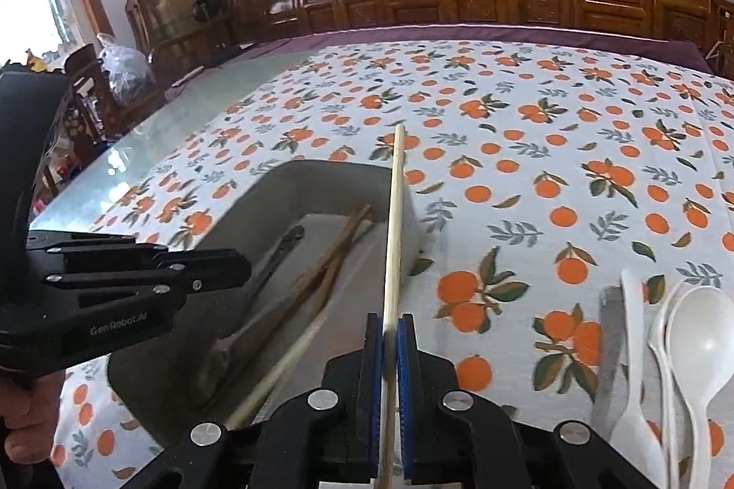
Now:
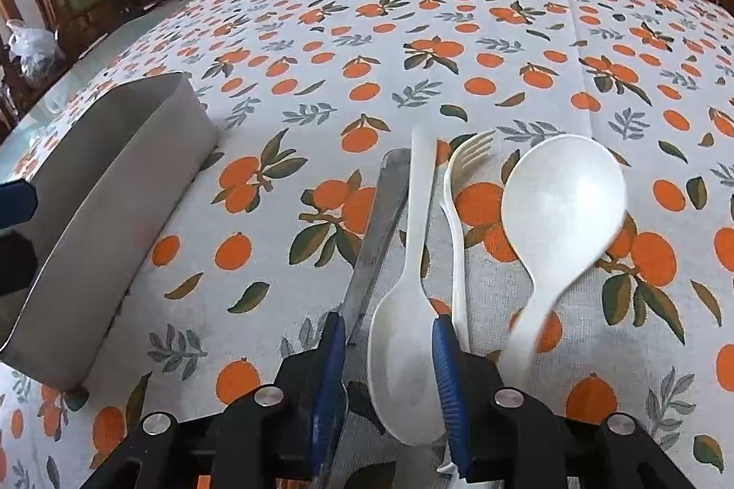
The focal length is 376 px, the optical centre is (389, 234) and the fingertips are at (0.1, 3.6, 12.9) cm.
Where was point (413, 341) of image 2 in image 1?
[652, 458]
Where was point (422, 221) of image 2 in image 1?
[639, 357]
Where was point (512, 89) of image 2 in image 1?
[681, 229]
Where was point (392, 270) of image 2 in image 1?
[619, 399]
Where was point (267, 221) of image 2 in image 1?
[503, 346]
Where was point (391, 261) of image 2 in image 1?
[617, 391]
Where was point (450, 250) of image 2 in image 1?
[658, 384]
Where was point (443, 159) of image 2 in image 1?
[647, 301]
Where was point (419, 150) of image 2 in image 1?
[629, 291]
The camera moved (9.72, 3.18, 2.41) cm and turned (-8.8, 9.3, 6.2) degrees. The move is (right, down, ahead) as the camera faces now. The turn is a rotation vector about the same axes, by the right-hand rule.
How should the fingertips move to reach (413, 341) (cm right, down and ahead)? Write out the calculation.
Match in image 1: (652, 458)
Lens distortion: too large to triangulate
Depth by eye: about 13.5 cm
Right of the camera = (x - centre x) * depth / focal length = (413 - 389) * 13.5 / 376 = 0.9 cm
Down from the camera = (y - centre y) * depth / focal length = (341 - 234) * 13.5 / 376 = 3.8 cm
From the fingertips = (right, down, depth) - fingertips = (0.9, 3.8, 13.5) - (0.1, 3.6, 12.9) = (0.8, 0.2, 0.6) cm
Between the fingers? yes
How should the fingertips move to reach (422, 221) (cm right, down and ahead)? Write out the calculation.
Match in image 1: (639, 357)
Lens distortion: too large to triangulate
Depth by eye: about 16.7 cm
Right of the camera = (x - centre x) * depth / focal length = (422 - 389) * 16.7 / 376 = 1.5 cm
Down from the camera = (y - centre y) * depth / focal length = (221 - 234) * 16.7 / 376 = -0.6 cm
From the fingertips = (right, down, depth) - fingertips = (1.5, -0.6, 16.7) - (0.1, 3.6, 12.9) = (1.4, -4.2, 3.8) cm
Between the fingers? no
